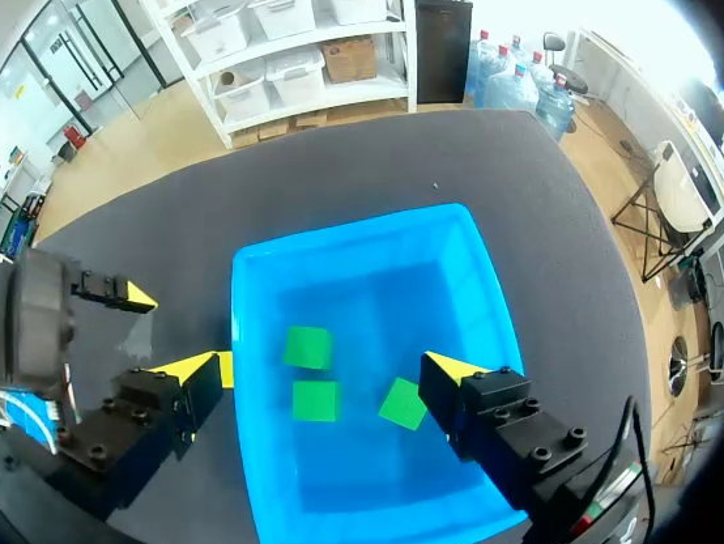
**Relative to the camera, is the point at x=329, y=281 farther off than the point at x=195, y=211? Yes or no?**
No

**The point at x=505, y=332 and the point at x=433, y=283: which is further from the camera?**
The point at x=433, y=283

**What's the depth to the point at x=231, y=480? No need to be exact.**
175 mm

